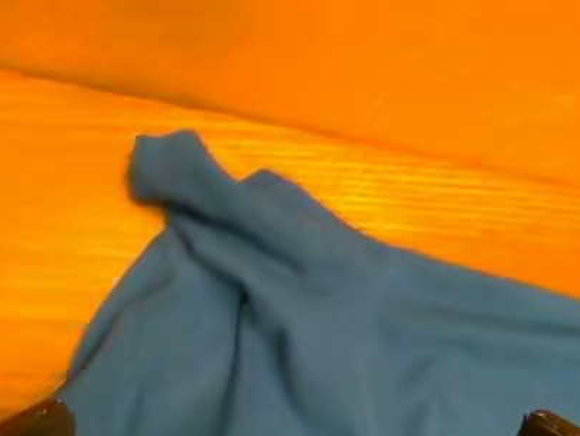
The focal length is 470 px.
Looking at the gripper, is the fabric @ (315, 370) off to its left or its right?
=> Right.
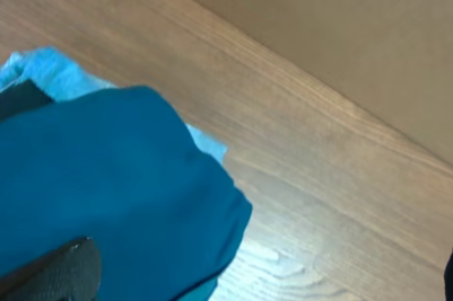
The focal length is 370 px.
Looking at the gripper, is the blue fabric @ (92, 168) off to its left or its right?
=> Left.
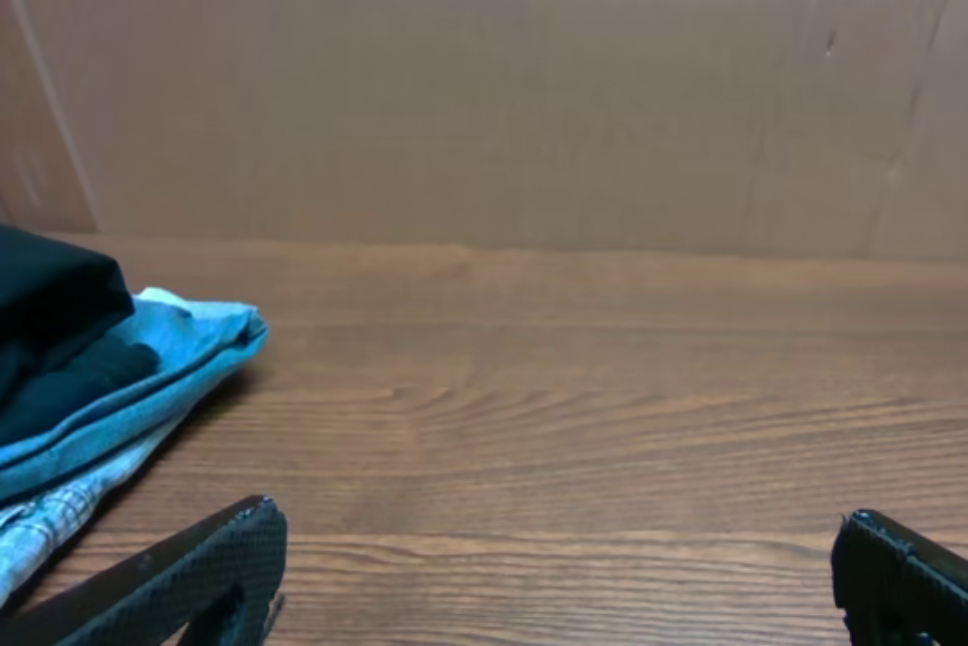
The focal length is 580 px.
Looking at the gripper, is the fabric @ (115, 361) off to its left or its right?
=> Left.
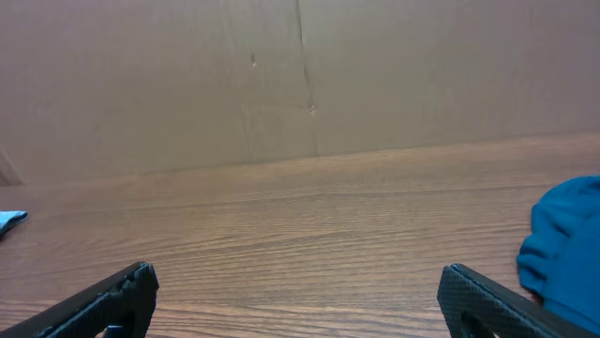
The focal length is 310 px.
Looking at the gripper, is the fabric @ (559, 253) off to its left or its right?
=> Right.
